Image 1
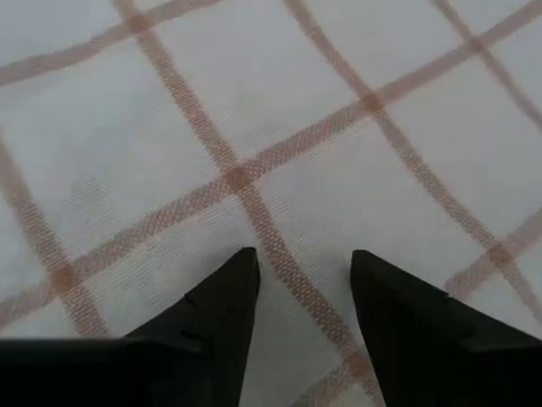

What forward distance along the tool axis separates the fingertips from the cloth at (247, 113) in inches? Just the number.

1.2

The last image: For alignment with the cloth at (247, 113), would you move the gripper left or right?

left

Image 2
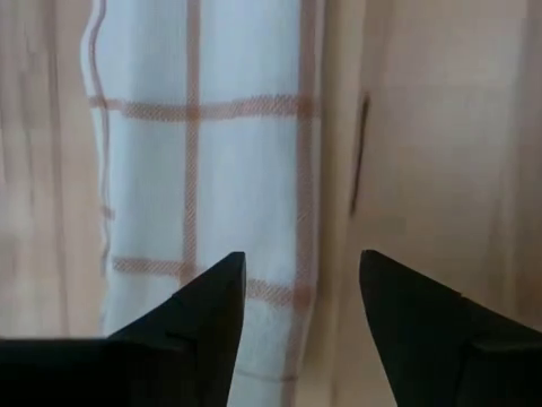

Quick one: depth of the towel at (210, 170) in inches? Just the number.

6.1

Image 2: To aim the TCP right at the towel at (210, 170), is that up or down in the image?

up

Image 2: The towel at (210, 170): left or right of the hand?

left

